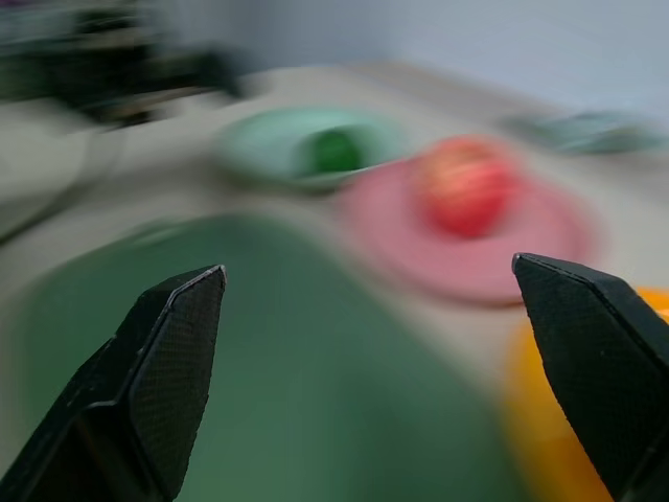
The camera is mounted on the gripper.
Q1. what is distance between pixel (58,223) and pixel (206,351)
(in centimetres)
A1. 32.5 cm

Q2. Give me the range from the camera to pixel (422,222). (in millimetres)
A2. 347 mm

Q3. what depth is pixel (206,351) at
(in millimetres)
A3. 87 mm

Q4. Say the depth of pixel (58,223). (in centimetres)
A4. 33.9 cm

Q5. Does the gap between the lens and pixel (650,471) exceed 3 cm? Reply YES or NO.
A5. YES

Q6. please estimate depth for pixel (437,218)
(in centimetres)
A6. 32.6 cm

